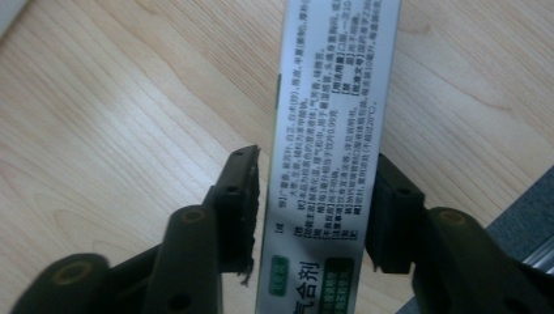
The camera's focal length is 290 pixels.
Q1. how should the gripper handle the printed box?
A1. Use a gentle, even grip on its sides so it doesn't get crushed.

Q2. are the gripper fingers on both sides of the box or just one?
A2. The fingers are on both sides of the box.

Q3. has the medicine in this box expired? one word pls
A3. Unknown

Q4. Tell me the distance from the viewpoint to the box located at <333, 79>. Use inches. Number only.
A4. 2.7

